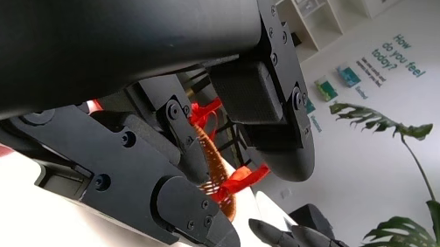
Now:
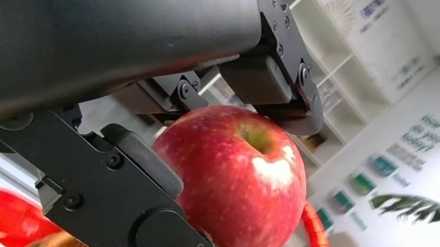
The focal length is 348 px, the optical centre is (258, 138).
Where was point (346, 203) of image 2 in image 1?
[309, 106]
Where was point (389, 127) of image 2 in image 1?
[362, 40]
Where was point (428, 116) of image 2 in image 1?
[399, 36]
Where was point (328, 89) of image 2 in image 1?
out of view
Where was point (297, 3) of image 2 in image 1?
out of view
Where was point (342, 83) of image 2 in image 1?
out of view
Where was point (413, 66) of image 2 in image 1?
out of view
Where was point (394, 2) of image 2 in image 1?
out of view
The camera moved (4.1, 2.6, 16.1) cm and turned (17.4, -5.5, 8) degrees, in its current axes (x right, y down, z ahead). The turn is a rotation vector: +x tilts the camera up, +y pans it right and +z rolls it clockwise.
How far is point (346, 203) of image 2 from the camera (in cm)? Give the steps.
Match in image 1: (309, 106)
Lens distortion: small
Without the rotation = (309, 106) rotated by (-17.4, 5.5, -8) degrees = (347, 203)
Parallax in x = 347 - 346 = 1 px, too small to triangulate
Depth ≈ 343.0 cm
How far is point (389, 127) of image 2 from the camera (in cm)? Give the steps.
Match in image 1: (362, 40)
Lens distortion: small
Without the rotation = (362, 40) rotated by (-17.4, 5.5, -8) degrees = (387, 131)
Parallax in y = 131 - 127 = 4 px, too small to triangulate
Depth ≈ 368.4 cm
